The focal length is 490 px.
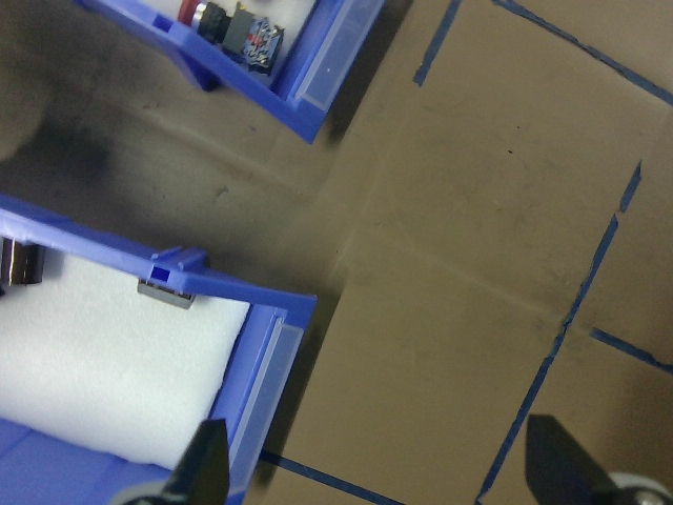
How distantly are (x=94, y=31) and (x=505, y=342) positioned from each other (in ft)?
1.534

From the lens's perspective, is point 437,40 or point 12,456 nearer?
point 12,456

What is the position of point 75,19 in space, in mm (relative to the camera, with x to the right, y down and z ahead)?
(-225, -197, 410)

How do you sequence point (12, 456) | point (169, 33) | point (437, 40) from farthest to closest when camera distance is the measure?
point (437, 40) → point (12, 456) → point (169, 33)

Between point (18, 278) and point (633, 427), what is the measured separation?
23.12 inches

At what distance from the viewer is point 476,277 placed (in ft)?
1.535

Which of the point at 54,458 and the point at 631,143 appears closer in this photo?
the point at 54,458

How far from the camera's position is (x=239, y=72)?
32.7 cm

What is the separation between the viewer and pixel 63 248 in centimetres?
29.1

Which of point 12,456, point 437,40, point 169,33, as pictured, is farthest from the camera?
point 437,40

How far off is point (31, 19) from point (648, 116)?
0.569 m

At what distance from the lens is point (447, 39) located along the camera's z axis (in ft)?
1.462

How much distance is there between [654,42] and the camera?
0.467 m

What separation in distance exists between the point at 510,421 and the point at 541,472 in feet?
1.260

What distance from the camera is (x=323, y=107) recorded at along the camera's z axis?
15.02 inches

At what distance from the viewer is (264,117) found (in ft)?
1.425

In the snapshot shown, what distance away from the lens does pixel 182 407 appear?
42.1cm

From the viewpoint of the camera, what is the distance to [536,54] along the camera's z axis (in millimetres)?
456

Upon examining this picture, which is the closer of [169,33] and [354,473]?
[169,33]

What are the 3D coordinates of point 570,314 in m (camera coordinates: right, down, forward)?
(0.227, 0.062, 0.482)

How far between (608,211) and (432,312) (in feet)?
0.657

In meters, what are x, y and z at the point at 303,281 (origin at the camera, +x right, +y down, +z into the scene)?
(-0.035, 0.028, 0.450)

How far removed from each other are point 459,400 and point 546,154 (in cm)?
25.3
